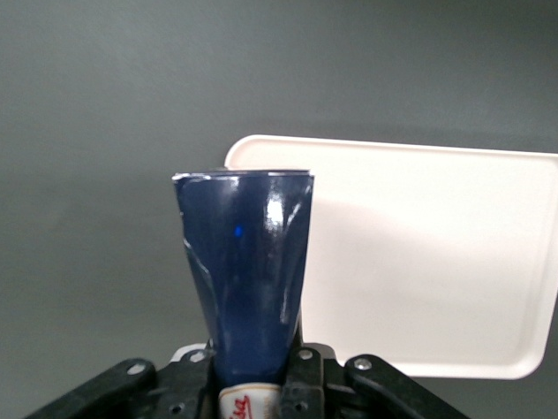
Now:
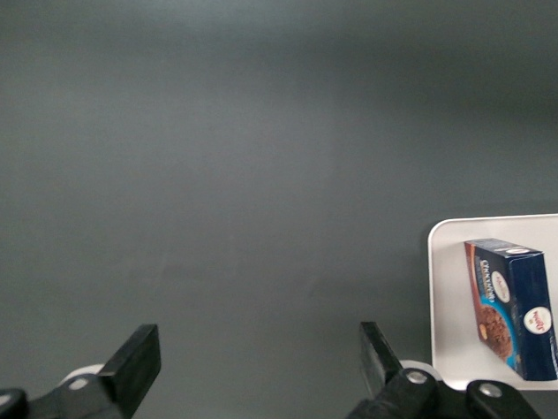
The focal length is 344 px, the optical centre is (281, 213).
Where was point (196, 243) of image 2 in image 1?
out of view
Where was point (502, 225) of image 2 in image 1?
[334, 155]
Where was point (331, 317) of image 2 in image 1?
[82, 265]
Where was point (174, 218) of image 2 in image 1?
out of view
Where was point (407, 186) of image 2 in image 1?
[202, 77]
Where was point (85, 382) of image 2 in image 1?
on the gripper
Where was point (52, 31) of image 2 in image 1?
out of view
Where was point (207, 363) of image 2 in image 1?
out of view
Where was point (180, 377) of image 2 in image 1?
out of view
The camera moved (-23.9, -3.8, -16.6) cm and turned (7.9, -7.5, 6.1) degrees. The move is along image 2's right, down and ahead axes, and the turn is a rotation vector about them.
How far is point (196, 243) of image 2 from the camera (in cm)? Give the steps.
In image 1: out of view, so can't triangulate
Depth by eye ≈ 56.7 cm
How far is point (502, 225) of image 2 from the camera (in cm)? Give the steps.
In image 1: (334, 155)
Lens distortion: small
Corrected for the turn = (334, 155) rotated by (-7.9, 7.5, -6.1) degrees = (376, 194)
Parallax in x = 376 - 502 = -126 px
Pixels from centre = 376 - 281 = 95 px
Depth = (focal length * move right - pixels from centre * move ahead) / parallax = (344 * (-23.9) - 95 * (-16.6)) / (-126) = (-8221.6 - (-1577)) / (-126) = -6644.6 / (-126) = 52.7 cm
